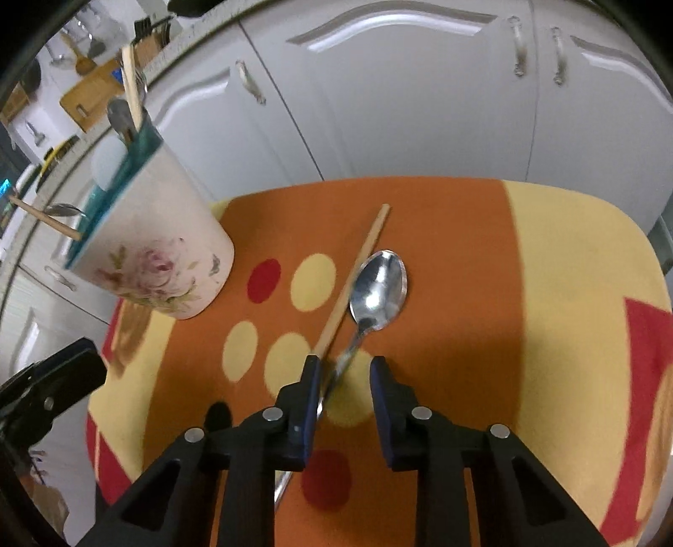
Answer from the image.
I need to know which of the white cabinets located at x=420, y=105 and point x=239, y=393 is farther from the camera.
the white cabinets located at x=420, y=105

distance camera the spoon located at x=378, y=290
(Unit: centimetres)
About 13.9 centimetres.

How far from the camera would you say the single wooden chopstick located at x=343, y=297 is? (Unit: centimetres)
15.1 centimetres.

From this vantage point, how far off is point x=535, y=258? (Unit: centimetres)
Close to 12.3 centimetres.

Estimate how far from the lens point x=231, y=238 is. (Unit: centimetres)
Approximately 22.0 centimetres.

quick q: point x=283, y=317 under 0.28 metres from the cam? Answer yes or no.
Yes.

